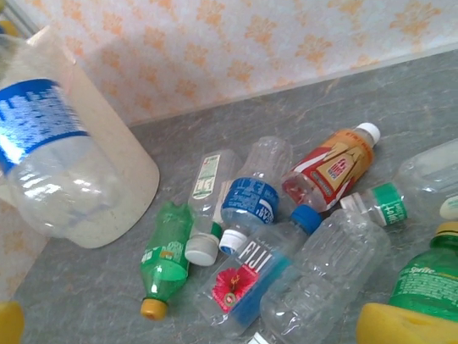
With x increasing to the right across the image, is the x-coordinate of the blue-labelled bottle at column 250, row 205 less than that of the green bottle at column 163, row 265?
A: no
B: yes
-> A
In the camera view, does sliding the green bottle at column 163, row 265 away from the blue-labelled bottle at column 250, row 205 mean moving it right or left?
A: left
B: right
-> A
